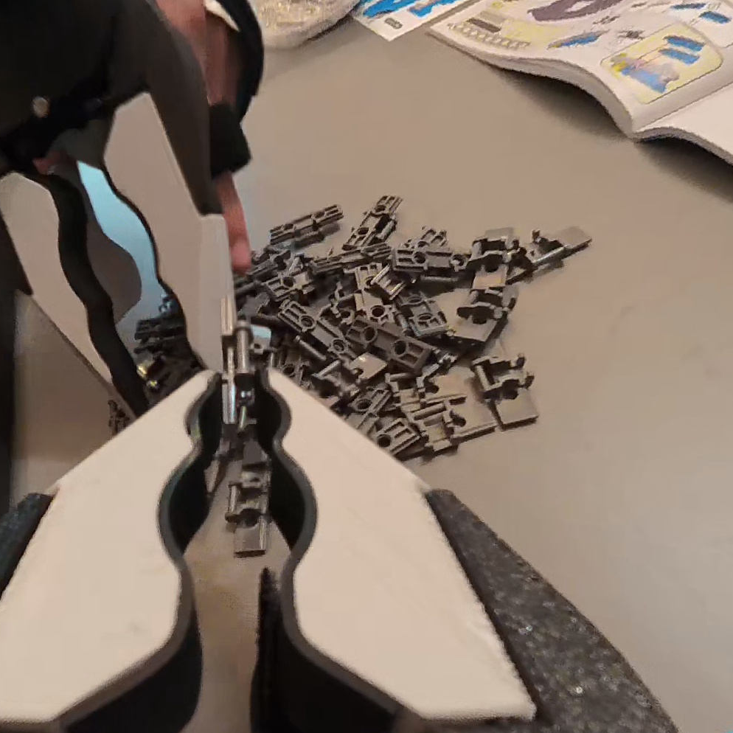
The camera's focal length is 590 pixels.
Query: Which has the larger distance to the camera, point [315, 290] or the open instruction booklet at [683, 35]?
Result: The open instruction booklet at [683, 35]
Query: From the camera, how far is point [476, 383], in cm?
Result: 22.7 cm
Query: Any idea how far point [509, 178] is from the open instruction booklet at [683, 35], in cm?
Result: 9.0 cm
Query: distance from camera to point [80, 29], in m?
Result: 0.178 m
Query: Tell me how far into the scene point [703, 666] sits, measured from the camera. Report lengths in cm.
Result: 15.8 cm
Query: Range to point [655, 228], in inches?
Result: 10.4 in
